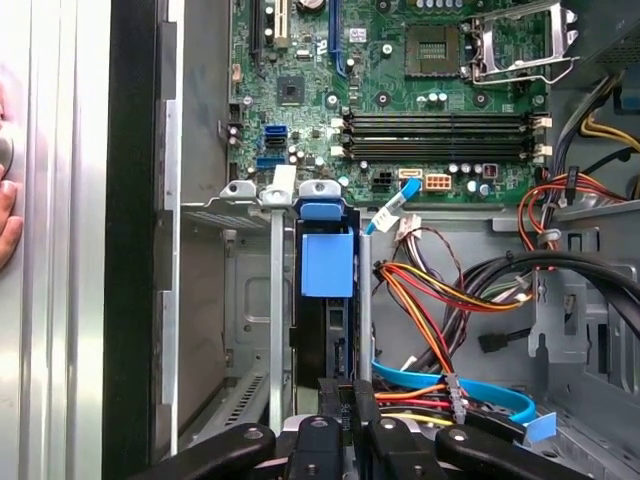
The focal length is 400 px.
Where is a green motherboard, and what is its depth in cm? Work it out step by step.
Position in the image: (370, 69)
Edges: (230, 103), (545, 103)
Apparent size = 545 - 230 = 315 px
True size ≈ 24.2 cm
Depth = focal length × true size / apparent size = 400 × 24.2 / 315 = 30.7 cm
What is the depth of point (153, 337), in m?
0.15
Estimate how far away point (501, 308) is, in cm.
24.3
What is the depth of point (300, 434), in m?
0.10
